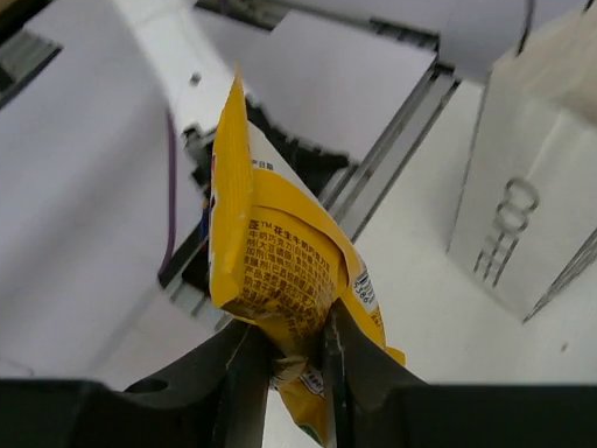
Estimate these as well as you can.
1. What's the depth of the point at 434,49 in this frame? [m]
0.586
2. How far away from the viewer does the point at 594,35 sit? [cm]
30.2
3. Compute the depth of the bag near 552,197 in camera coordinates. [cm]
26.7
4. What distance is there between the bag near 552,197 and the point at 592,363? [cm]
18.4
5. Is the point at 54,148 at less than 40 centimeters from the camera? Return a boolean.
false
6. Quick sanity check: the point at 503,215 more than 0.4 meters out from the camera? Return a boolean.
false
